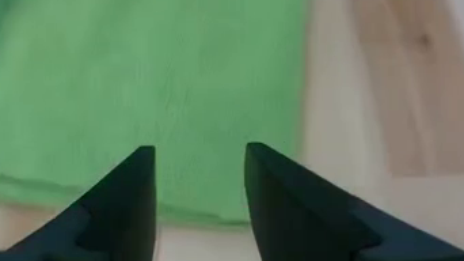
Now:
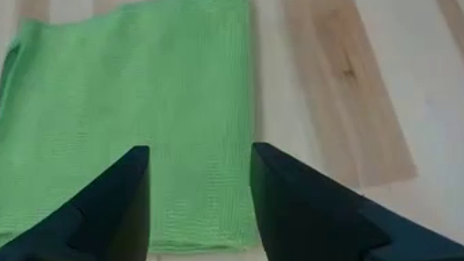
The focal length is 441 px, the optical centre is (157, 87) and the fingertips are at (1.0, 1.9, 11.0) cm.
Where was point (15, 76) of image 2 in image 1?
out of view
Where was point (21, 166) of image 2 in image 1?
out of view
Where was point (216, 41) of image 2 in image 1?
out of view
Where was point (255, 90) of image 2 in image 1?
[304, 46]
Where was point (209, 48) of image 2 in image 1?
out of view
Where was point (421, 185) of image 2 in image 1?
out of view
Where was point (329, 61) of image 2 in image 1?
[397, 25]
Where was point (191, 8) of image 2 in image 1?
out of view
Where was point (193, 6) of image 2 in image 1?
out of view
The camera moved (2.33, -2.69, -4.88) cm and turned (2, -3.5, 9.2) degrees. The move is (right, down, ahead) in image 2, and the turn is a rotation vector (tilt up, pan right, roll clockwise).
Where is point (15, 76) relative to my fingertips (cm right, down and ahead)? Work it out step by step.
Same point in image 1: out of view, so can't triangulate
Depth ≈ 34.8 cm
Right of the camera = (x − centre x) × depth ÷ focal length = (15 − 157) × 34.8 ÷ 441 = -11.2 cm
Down from the camera = (y − centre y) × depth ÷ focal length = (76 − 87) × 34.8 ÷ 441 = -0.9 cm
From the fingertips = (right, down, depth) − fingertips = (-11.2, -0.9, 34.8) − (1.0, 1.9, 11.0) = (-12.2, -2.8, 23.8) cm
If I closed now, would that point be between the fingertips? no
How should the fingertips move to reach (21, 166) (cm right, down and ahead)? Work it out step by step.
Same point in image 1: out of view, so can't triangulate
Depth ≈ 31.1 cm
Right of the camera = (x − centre x) × depth ÷ focal length = (21 − 157) × 31.1 ÷ 441 = -9.6 cm
Down from the camera = (y − centre y) × depth ÷ focal length = (166 − 87) × 31.1 ÷ 441 = 5.6 cm
From the fingertips = (right, down, depth) − fingertips = (-9.6, 5.6, 31.1) − (1.0, 1.9, 11.0) = (-10.6, 3.7, 20.1) cm
If I closed now, would that point be between the fingertips? no
